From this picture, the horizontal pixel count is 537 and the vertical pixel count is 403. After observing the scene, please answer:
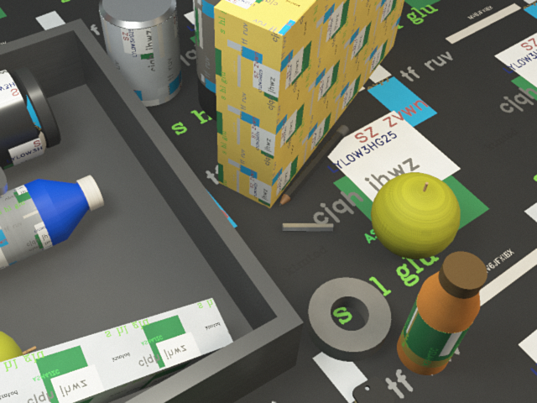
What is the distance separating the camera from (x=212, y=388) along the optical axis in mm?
477

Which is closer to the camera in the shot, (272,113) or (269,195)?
(272,113)

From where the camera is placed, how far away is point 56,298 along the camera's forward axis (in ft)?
1.870

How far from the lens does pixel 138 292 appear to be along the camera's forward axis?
0.577 metres

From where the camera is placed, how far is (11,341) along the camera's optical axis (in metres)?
0.493

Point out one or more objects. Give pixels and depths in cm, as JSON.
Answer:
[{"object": "box", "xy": [289, 81], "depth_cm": 53.2}, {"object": "bottle", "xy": [442, 314], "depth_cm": 47.3}]

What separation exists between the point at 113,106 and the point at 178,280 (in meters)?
0.192

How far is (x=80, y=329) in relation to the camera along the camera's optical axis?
0.553 metres

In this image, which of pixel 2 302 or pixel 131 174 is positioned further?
pixel 131 174

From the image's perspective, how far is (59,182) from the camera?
58.5 centimetres

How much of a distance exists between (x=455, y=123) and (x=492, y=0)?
237 millimetres

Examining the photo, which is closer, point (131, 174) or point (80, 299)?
point (80, 299)

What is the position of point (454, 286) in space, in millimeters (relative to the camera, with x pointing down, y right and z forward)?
(57, 125, 452)

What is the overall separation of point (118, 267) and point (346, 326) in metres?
0.204

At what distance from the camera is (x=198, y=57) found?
0.665 m

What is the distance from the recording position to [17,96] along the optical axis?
0.597 m

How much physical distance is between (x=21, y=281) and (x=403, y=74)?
0.462m

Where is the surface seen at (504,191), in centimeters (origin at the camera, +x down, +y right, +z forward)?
(-1.0, 23.4, 66.6)
